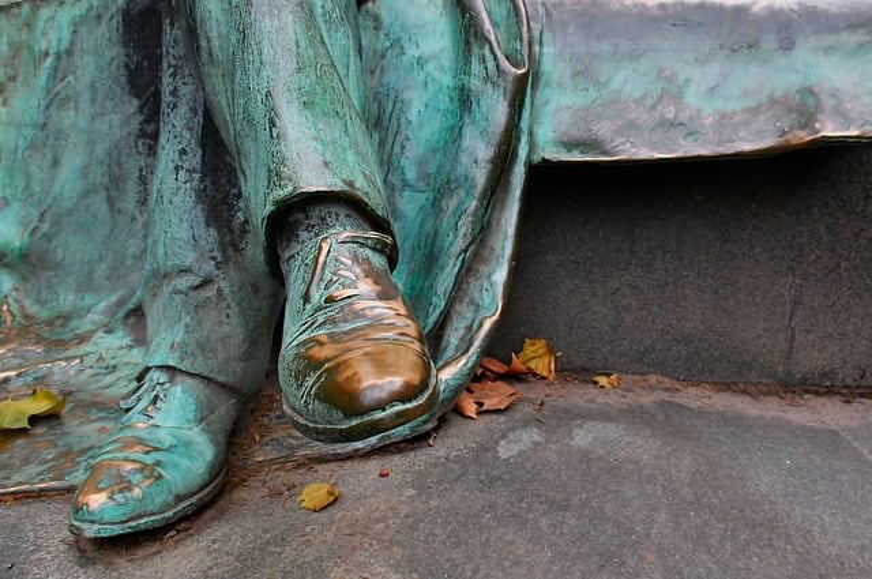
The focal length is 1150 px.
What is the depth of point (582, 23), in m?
1.51
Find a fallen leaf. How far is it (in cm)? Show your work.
Pixel: (485, 398)
Edge pixels: (455, 405), (517, 390)
Apparent size = sqrt((517 - 455)^2 + (405 - 390)^2) = 64 px
Physical size: about 8.2 cm
Depth = focal length * physical size / apparent size = 1150 * 8.2 / 64 = 147.3 cm
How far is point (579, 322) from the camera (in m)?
1.66
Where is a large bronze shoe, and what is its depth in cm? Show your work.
Pixel: (352, 343)
Edge pixels: (335, 235), (365, 436)
Apparent size = sqrt((365 - 335)^2 + (436 - 235)^2) = 203 px
Physical size: about 19.2 cm
Depth = focal length * physical size / apparent size = 1150 * 19.2 / 203 = 108.8 cm
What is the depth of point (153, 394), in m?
1.35
